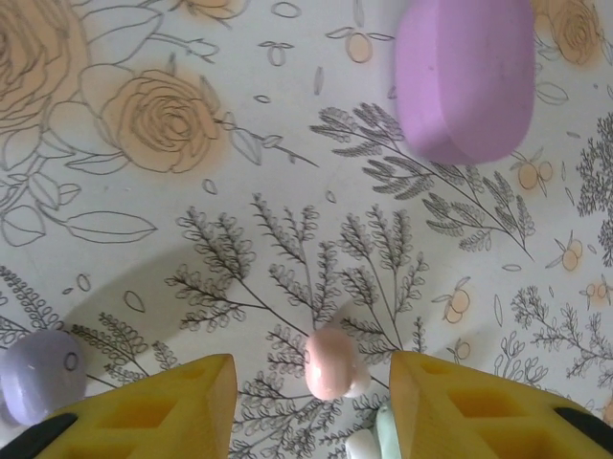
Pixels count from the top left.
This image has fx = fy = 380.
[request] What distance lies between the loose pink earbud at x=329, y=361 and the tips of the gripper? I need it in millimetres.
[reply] ~19 mm
